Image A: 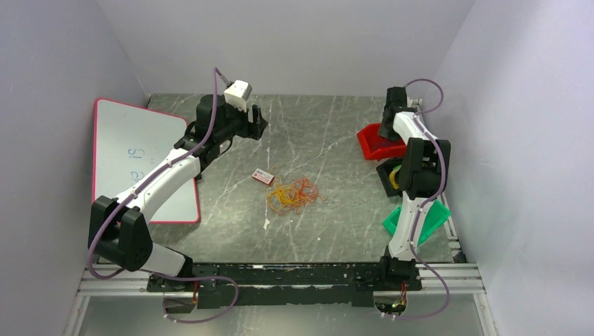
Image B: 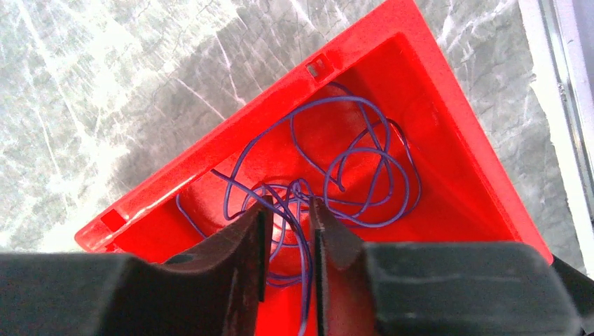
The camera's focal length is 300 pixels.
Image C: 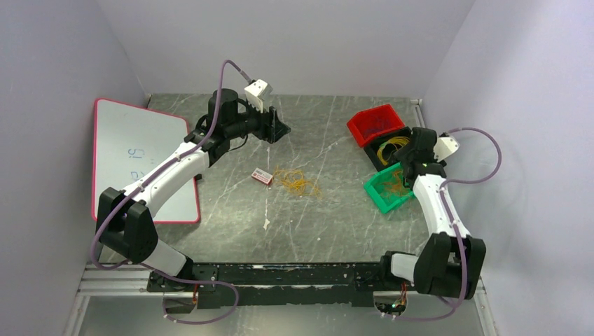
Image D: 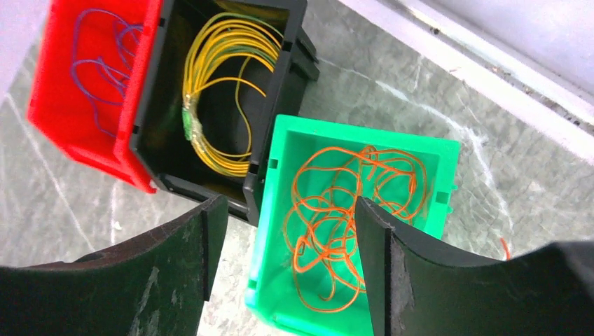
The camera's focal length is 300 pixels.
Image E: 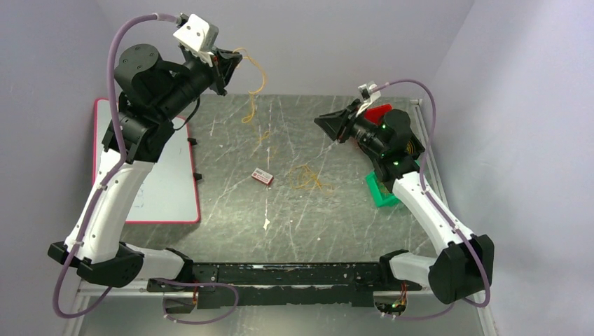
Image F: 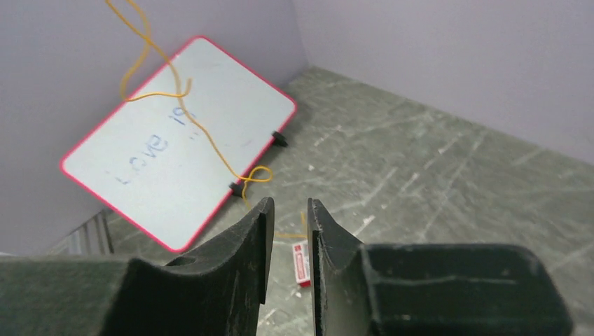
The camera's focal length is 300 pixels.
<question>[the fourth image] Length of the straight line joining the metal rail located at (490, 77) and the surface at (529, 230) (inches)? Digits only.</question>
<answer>5</answer>
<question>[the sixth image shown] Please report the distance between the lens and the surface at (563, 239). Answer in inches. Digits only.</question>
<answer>16</answer>
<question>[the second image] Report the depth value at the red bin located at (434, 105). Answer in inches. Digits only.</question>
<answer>4</answer>
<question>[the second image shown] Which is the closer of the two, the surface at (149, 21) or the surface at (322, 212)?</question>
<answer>surface at (322, 212)</answer>
